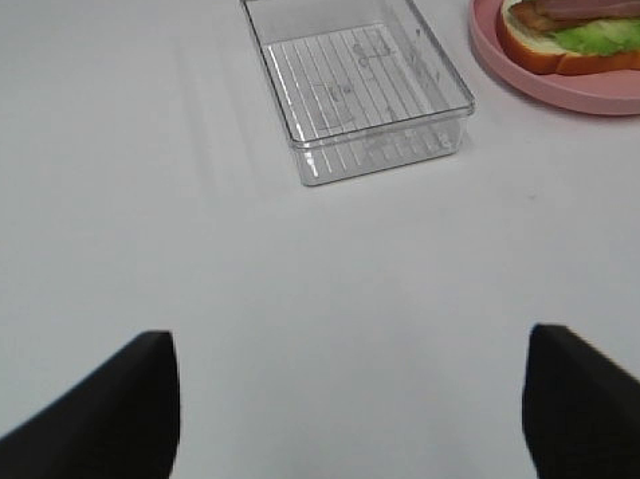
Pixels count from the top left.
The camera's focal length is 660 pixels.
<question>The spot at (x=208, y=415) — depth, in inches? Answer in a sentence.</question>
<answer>Along the camera's viewing axis, the spot at (x=208, y=415) is 14.7 inches out.</answer>
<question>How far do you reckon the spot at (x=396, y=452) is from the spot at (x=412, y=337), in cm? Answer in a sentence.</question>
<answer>The real-world distance between the spot at (x=396, y=452) and the spot at (x=412, y=337) is approximately 6.9 centimetres.</answer>
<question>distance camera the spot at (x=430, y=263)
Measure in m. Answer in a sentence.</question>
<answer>The depth of the spot at (x=430, y=263) is 0.428 metres.</answer>
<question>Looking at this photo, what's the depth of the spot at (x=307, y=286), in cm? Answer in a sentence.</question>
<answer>The distance between the lens and the spot at (x=307, y=286) is 42.2 centimetres.</answer>
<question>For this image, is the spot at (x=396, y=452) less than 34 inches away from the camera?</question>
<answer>Yes</answer>
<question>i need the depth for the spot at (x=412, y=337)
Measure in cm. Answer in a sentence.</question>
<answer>From the lens, the spot at (x=412, y=337) is about 39.6 centimetres away.</answer>
